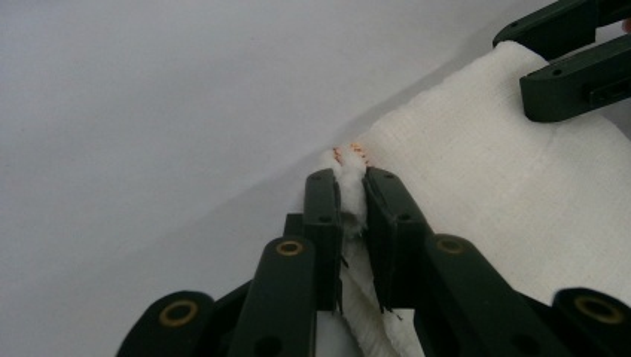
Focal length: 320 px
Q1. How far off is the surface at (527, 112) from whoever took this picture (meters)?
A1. Estimated at 0.115 m.

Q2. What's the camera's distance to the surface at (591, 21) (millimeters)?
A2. I'd estimate 135 mm.

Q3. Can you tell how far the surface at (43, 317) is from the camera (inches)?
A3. It's about 3.3 in away.

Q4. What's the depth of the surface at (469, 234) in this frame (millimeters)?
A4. It's about 89 mm away.

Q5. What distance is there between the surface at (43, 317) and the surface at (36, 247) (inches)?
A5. Estimated: 0.8 in.

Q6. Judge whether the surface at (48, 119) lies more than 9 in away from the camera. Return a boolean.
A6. false

